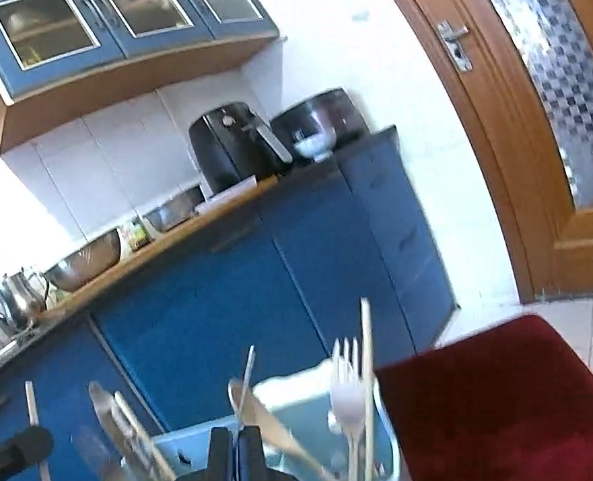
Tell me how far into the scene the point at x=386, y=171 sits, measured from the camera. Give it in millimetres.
1453 mm from the camera.
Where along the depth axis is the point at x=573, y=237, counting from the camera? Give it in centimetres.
124.3 cm.
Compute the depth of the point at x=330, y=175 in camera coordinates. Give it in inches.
About 48.1 in.
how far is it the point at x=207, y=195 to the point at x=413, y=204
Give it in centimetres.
Roughly 76.1 cm in a straight line.
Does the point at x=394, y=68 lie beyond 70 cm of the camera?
yes
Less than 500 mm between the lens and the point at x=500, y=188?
no
